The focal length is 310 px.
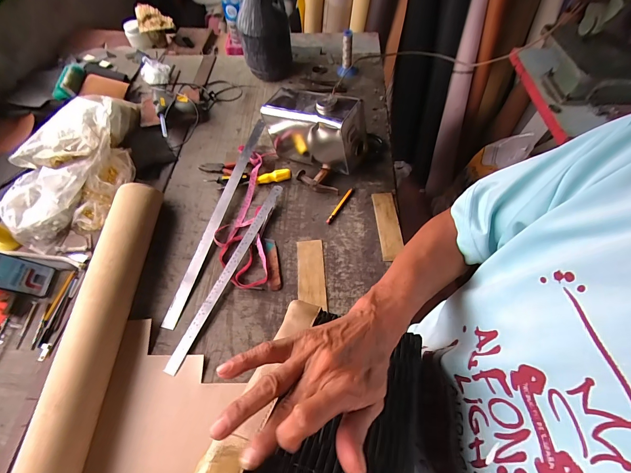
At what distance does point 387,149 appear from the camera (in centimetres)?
89.0

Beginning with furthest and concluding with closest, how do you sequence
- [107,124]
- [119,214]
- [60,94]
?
[60,94]
[107,124]
[119,214]

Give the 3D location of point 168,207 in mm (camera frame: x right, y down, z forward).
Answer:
(-391, -77, 817)

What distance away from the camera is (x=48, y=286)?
70.9cm

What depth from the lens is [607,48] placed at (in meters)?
1.040

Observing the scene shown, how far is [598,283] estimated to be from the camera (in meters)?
0.213

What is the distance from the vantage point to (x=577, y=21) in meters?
1.006

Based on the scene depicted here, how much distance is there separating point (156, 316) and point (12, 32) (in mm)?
1369

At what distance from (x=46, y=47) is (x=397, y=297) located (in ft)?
5.875

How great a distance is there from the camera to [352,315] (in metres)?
0.296

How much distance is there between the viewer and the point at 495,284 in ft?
1.023

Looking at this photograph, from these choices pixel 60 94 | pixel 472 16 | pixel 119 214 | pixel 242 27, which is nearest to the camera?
pixel 119 214

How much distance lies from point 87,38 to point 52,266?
1267 mm

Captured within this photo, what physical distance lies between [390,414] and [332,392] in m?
0.099

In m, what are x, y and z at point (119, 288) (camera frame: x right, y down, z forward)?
(-0.415, 0.110, 0.650)

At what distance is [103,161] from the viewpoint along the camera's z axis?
789 mm

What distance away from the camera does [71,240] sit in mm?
769

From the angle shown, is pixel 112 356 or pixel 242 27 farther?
pixel 242 27

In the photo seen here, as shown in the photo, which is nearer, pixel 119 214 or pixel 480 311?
pixel 480 311

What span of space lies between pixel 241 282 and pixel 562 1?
6.434ft

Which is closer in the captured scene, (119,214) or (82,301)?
(82,301)

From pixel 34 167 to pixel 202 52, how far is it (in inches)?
28.55

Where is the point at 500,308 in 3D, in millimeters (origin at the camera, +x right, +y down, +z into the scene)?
(174, 68, 289)
